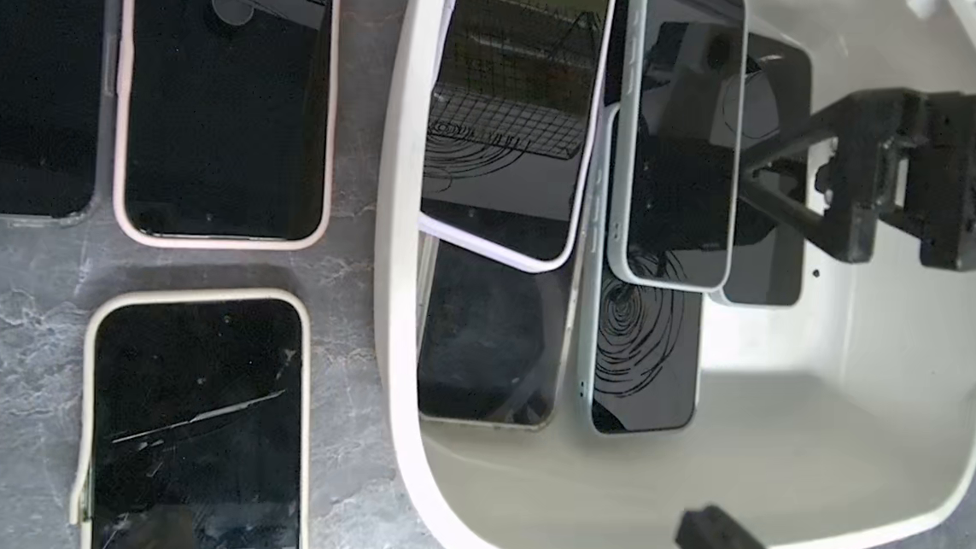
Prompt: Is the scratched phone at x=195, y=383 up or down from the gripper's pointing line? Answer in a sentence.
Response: In the gripper's own frame, the vertical direction toward the scratched phone at x=195, y=383 is down.

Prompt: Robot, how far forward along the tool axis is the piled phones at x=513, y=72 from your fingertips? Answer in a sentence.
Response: Along the gripper's pointing direction, the piled phones at x=513, y=72 lie ahead of the fingertips by 17.1 cm.

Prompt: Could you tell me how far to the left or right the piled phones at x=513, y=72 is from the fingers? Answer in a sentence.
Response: The horizontal offset in the image from the tool tip to the piled phones at x=513, y=72 is 3.3 cm right.

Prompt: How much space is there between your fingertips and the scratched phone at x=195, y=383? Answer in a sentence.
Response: The distance separating the scratched phone at x=195, y=383 from the fingertips is 13.9 cm.

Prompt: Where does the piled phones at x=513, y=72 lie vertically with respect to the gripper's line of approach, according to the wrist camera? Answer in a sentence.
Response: To line the gripper up with the piled phones at x=513, y=72 in its own frame, it must move 2.9 cm up.

